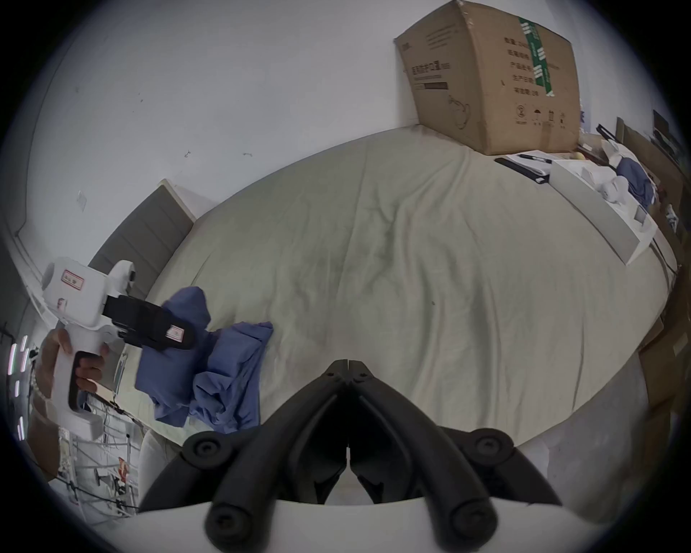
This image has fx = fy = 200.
How far is the spot at [205, 152] from where the picture was taken? Reply in plain English.
=> Judging by eye, the spot at [205, 152] is 33.0 in from the camera.
How far is the spot at [489, 306] from where the picture was taken? Reply in plain English.
=> Judging by eye, the spot at [489, 306] is 8.1 in from the camera.
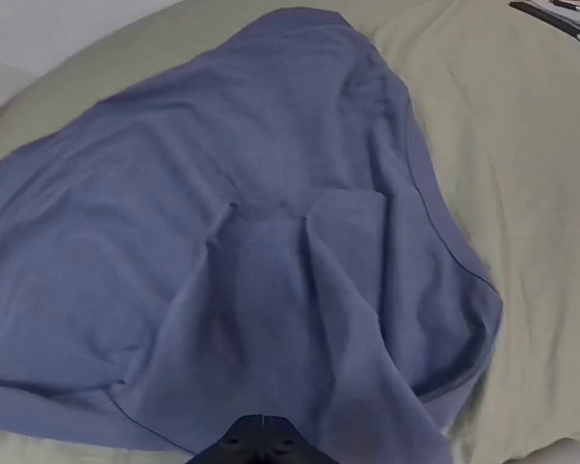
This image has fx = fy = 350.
How far is the spot at [377, 384] from where the picture was taken? Reply in plain English.
=> Judging by eye, the spot at [377, 384] is 5.8 in from the camera.
How far is the spot at [487, 10] from where the picture was taken? Reply in plain English.
=> Judging by eye, the spot at [487, 10] is 16.6 in from the camera.
